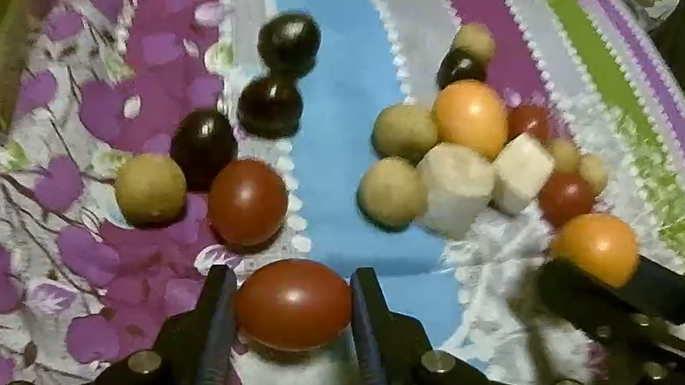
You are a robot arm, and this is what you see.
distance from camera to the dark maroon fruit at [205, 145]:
0.146m.
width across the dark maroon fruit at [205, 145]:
0.021m.
